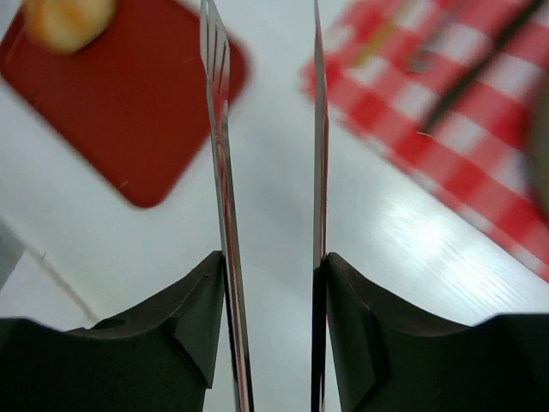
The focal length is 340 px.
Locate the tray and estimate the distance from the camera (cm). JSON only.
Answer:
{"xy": [129, 103], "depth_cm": 39.6}

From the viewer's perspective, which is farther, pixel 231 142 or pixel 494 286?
pixel 231 142

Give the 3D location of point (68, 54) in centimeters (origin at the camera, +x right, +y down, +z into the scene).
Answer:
(-26.5, -19.4, 41.5)

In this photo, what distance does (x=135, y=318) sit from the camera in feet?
0.256

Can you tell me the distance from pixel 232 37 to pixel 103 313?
36.4 cm

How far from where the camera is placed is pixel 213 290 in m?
0.117

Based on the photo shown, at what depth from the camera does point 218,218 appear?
375 mm

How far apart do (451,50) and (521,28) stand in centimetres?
5.7

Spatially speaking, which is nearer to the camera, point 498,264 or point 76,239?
point 498,264

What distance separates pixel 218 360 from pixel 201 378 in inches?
12.25

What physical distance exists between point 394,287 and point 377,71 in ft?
0.695

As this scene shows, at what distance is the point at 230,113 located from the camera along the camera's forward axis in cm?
36.7

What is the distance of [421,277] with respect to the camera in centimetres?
32.5

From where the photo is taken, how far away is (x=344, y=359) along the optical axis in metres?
0.105

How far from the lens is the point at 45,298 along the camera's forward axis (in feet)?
1.438

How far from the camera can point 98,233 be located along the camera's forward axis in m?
0.416

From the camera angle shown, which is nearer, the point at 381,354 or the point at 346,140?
the point at 381,354

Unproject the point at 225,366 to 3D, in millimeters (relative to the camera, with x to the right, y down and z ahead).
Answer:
(-63, 176, 379)
